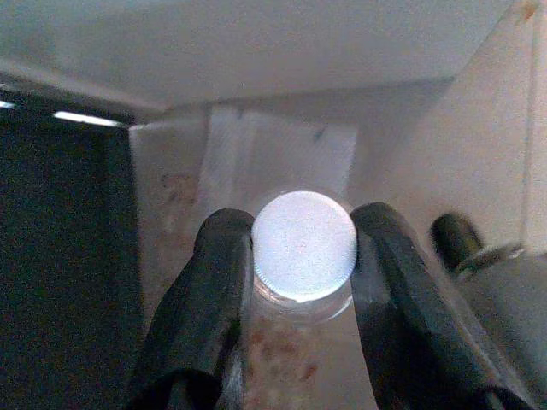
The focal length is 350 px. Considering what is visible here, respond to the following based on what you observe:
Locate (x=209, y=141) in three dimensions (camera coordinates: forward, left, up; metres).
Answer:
(0.726, 0.137, 0.132)

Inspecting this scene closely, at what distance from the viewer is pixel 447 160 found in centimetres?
57.4

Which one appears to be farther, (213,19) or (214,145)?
(214,145)

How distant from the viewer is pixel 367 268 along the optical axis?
8.3cm

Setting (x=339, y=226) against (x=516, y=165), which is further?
(x=516, y=165)

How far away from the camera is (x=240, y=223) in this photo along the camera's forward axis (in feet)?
0.31

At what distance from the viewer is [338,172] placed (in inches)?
25.13

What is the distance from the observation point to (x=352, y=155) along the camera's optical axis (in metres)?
0.62

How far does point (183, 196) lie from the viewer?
2.561 feet

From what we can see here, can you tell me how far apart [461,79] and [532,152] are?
15.8 cm

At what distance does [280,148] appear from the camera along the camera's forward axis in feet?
2.19

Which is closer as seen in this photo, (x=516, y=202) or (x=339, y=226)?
(x=339, y=226)

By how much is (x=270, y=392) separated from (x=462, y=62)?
74.4 centimetres

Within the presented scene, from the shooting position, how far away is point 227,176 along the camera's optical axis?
725 mm

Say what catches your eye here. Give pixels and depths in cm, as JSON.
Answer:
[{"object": "bottle", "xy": [304, 247], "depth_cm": 9.1}]

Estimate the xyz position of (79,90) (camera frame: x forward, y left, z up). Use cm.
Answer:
(60.1, 34.1, 20.0)

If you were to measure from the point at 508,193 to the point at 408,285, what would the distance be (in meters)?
0.60

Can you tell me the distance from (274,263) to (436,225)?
0.57 meters
